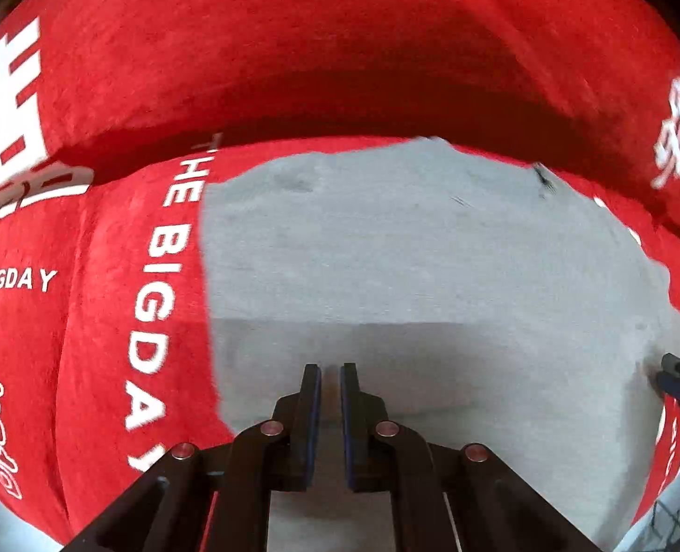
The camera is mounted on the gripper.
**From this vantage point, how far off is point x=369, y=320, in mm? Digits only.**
165

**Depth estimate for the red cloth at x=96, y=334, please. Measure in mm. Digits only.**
165

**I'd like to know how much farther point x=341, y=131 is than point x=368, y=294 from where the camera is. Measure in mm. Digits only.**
71

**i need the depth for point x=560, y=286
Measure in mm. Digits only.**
180

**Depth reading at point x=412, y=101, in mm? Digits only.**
203

